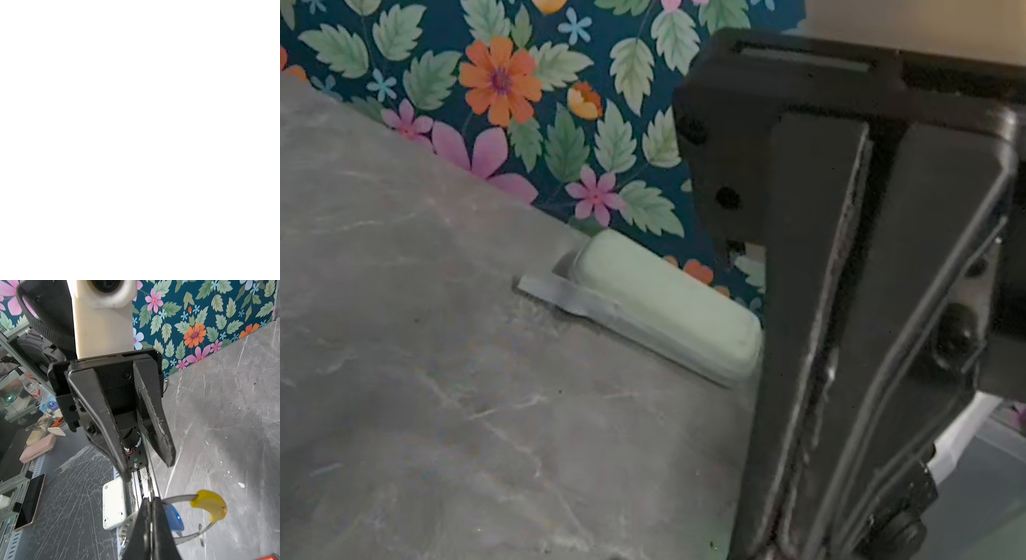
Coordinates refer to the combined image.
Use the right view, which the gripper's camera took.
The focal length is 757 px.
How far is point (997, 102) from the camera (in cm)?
14.5
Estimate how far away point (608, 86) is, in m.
0.751
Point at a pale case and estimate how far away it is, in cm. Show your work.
Position in the image: (667, 295)
Edges: (630, 341), (666, 262)
Span in the image = √((666 − 630)² + (341 − 262)²) = 87 px
Real span ≈ 7.0 cm
Distance from the camera = focal length × real span ÷ span in the image = 757 × 7.0 ÷ 87 = 60.9 cm
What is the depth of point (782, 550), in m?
0.111
